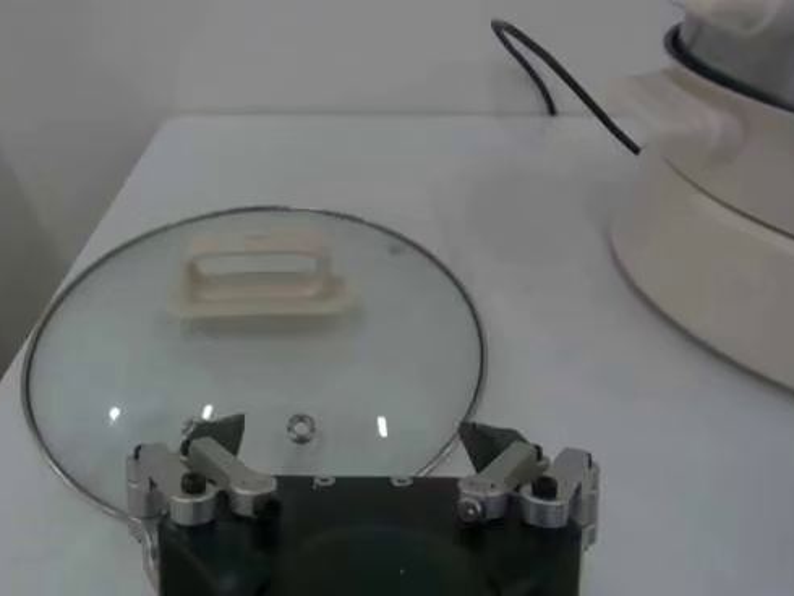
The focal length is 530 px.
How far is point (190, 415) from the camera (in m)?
0.289
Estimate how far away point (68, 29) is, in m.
0.564
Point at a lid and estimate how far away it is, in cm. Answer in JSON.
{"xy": [281, 315], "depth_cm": 31.6}
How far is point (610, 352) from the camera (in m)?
0.336
